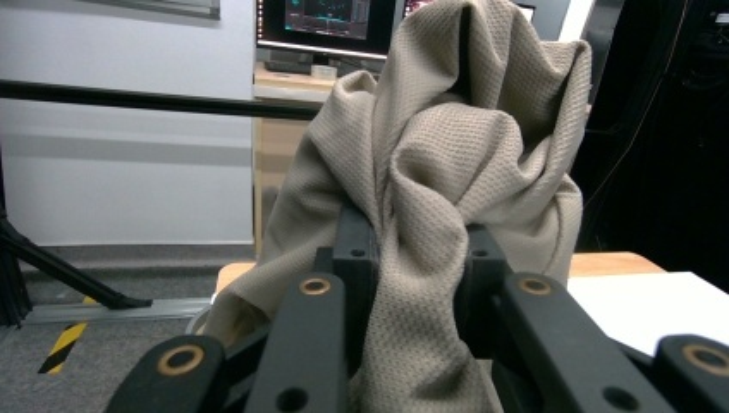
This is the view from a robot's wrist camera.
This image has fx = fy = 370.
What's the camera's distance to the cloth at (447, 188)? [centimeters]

8.9

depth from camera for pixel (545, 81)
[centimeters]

9.5

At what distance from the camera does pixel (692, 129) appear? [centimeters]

142.1

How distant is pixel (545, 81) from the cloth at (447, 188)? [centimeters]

3.9

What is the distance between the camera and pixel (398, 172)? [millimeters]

88

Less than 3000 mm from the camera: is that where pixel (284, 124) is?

yes

